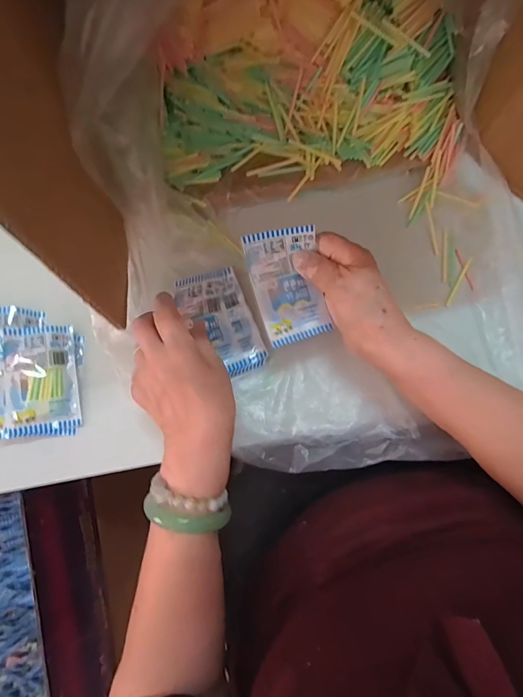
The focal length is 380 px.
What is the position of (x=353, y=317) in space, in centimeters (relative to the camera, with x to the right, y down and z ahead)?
(7.7, -2.6, 31.8)

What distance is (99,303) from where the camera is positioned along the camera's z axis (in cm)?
30.8

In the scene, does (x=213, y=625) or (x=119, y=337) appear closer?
(x=213, y=625)

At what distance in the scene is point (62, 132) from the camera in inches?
9.92

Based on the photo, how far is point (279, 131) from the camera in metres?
0.42

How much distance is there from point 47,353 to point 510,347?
1.570 ft

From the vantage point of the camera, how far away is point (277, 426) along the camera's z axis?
1.239ft

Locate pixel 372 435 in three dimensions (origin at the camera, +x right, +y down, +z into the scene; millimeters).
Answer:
(107, 84, 367)

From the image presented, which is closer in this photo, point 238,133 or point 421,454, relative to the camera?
point 421,454

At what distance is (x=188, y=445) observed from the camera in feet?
1.03

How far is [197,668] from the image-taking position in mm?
301

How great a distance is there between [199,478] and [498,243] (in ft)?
1.24

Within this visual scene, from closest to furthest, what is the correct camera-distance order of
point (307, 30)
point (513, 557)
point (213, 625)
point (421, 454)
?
point (513, 557) < point (213, 625) < point (421, 454) < point (307, 30)

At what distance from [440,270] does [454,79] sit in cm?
21.0

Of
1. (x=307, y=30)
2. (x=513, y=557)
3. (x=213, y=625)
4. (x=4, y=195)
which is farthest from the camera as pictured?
(x=307, y=30)

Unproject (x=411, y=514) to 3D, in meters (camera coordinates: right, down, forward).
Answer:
(0.128, 0.142, 0.327)

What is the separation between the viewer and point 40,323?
0.41 metres

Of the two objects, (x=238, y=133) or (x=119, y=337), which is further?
(x=238, y=133)

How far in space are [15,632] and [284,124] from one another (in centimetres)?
72.2

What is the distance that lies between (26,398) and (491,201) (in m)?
0.52

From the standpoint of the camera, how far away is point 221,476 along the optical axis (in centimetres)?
31.9

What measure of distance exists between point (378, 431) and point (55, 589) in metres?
0.39

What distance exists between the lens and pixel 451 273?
16.82 inches
